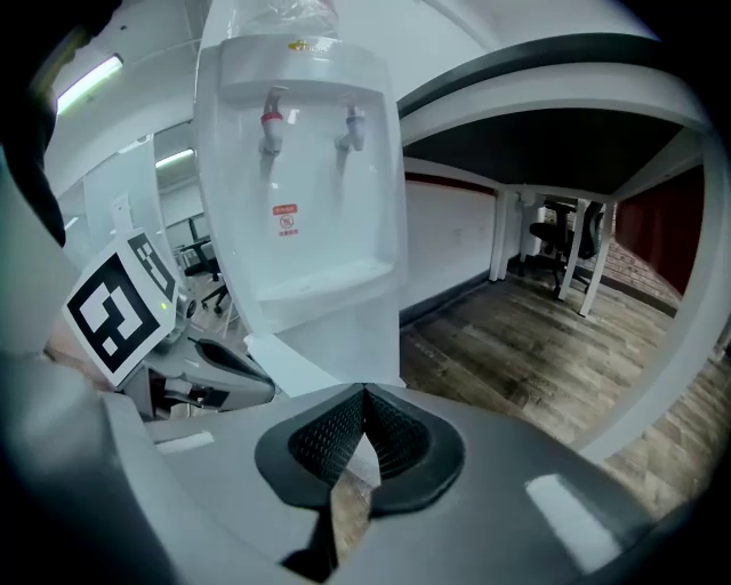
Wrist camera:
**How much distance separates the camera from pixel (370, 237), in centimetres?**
29.9 centimetres

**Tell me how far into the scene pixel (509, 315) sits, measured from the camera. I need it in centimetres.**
78.2 centimetres

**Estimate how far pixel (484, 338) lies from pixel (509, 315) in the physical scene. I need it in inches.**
11.1 inches

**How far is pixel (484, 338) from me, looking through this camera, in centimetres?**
67.8 centimetres

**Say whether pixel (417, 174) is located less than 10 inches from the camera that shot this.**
No

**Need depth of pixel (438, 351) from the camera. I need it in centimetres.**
66.6 centimetres

